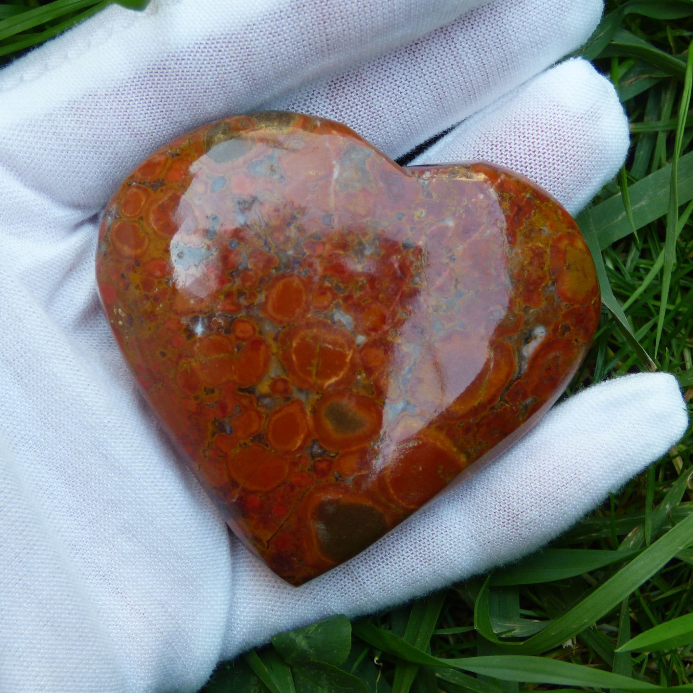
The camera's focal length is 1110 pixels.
What's the distance from my viewpoint to the polished jasper heart at (336, 323) (millimetres)? Reply in plain English. Somewhere near 160 millimeters.
Find the true width of the polished jasper heart at (336, 323). Give it in millimetres. Reply in plain English. Something like 70 millimeters.
